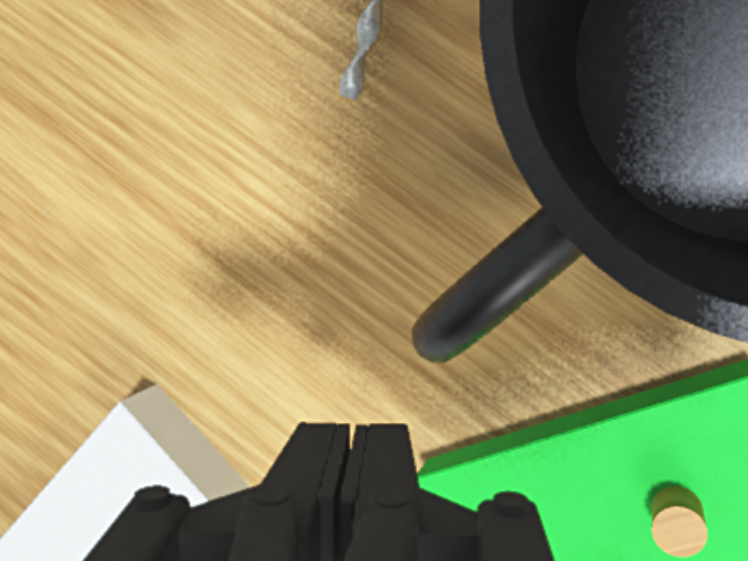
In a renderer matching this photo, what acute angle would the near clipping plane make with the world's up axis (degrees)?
69°
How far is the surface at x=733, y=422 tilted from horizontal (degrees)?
0°
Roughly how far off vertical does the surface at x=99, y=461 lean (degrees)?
90°
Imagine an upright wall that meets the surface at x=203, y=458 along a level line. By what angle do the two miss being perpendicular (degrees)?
90°
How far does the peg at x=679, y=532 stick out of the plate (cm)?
1.1 cm
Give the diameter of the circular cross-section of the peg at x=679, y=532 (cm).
1.1 cm
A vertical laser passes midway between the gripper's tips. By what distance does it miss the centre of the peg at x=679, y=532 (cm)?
6.1 cm
